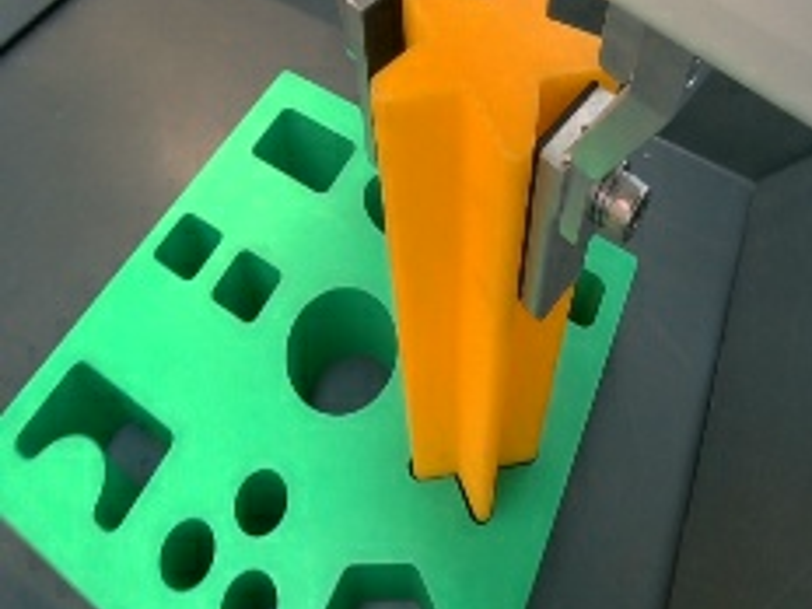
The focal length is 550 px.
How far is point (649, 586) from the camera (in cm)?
26.5
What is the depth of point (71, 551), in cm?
21.6
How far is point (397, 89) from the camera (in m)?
0.113
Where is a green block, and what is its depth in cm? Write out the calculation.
Pixel: (246, 530)
Edge pixels: (90, 316), (536, 558)
Apparent span = √((536 - 90)² + (558 - 316)²) = 507 px
Real span ≈ 22.4 cm
Distance from the camera = focal length · real span / apparent span = 550 · 22.4 / 507 = 24.3 cm
